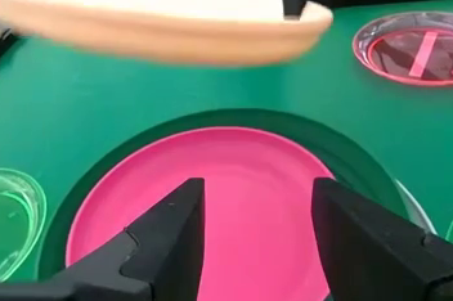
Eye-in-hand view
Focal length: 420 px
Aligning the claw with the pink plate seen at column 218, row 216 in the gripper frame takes 13 mm to the left and 111 mm down.
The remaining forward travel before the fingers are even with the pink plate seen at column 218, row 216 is 175 mm.
